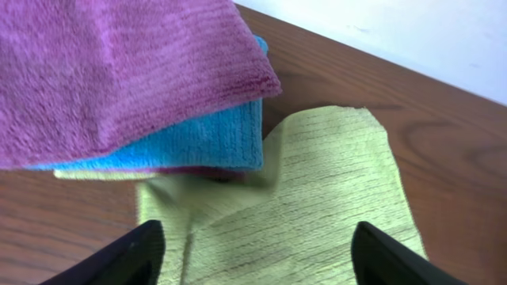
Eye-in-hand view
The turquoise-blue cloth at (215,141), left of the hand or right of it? Hmm, left.
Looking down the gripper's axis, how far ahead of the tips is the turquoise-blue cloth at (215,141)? Approximately 3.2 inches.
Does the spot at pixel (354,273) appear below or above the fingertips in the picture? In the picture, the spot at pixel (354,273) is below the fingertips.
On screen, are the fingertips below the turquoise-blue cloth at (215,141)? Yes.
